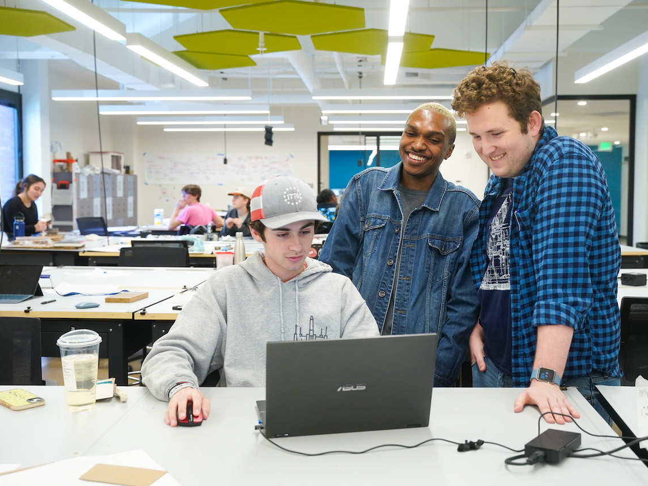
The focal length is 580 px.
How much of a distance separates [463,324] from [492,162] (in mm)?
582

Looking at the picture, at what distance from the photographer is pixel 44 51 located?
311 inches

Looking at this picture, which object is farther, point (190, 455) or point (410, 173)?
point (410, 173)

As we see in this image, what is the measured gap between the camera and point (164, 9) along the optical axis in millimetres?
6803

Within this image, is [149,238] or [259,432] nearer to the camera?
[259,432]

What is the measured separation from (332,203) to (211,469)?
22.7ft

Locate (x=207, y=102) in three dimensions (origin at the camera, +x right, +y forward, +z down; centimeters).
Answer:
(-201, 988, -241)

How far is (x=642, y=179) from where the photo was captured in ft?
27.0

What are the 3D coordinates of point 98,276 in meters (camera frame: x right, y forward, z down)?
(-1.47, 3.74, 0.22)

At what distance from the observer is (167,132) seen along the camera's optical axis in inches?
499

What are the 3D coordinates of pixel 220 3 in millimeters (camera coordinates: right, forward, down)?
(-728, 4058, -1693)

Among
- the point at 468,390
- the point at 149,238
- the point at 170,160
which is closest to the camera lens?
the point at 468,390

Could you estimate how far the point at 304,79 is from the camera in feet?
27.9

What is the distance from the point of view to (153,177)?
41.7ft

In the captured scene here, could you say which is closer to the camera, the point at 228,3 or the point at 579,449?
the point at 579,449

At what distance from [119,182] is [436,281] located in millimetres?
10293

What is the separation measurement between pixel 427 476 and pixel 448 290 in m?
0.97

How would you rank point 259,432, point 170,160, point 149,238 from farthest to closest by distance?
point 170,160 → point 149,238 → point 259,432

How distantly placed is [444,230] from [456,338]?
37 centimetres

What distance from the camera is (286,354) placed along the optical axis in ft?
3.83

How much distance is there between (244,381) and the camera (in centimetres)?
161

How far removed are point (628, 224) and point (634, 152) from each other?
1068mm

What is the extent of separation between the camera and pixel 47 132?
374 inches
